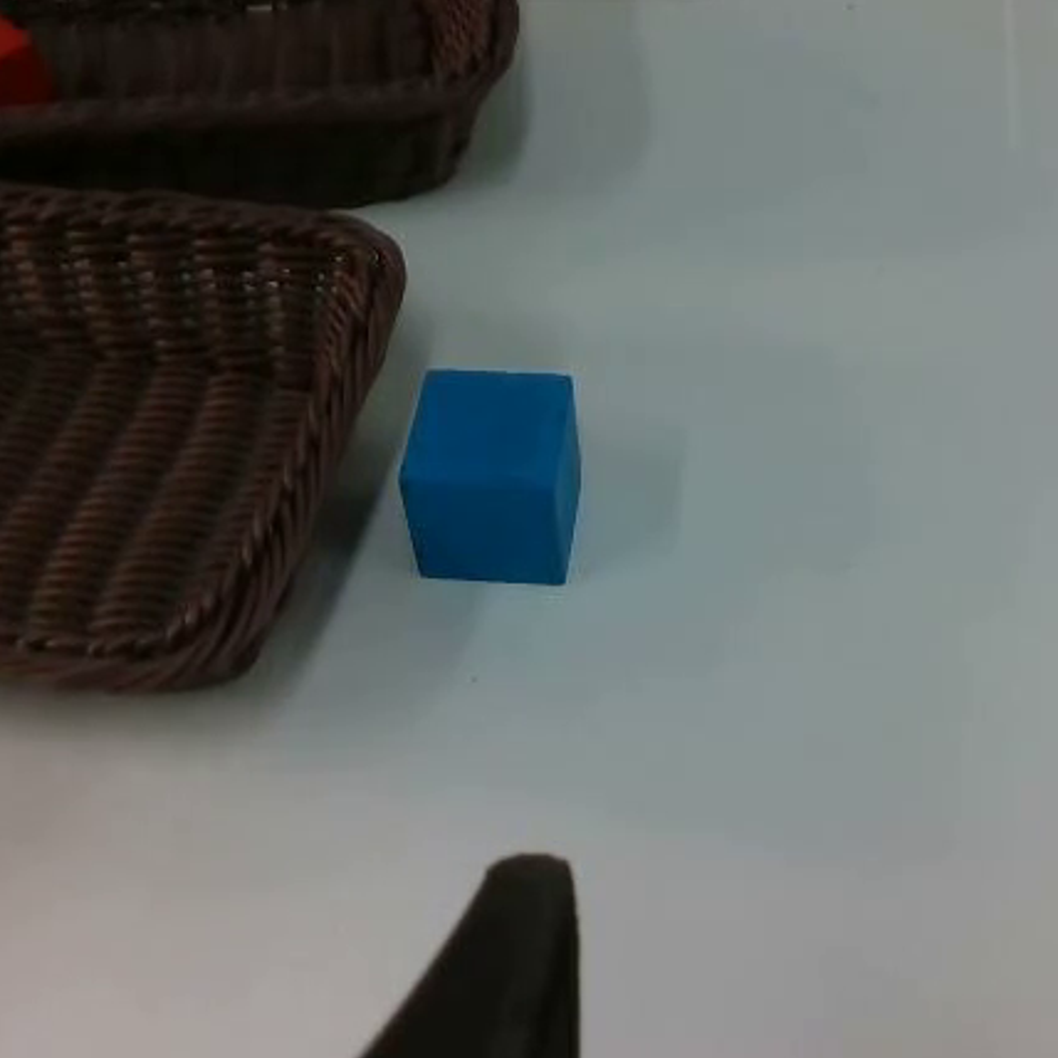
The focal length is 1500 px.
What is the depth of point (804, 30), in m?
0.694
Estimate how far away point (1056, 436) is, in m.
0.527
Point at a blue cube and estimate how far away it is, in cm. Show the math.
Position in the image: (488, 478)
Endpoints: (486, 579), (495, 374)
Span in the image = √((495 - 486)² + (579 - 374)²) = 205 px
True span ≈ 6.7 cm
Depth = focal length · true span / span in the image = 1500 · 6.7 / 205 = 49.0 cm
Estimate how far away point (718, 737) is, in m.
0.455
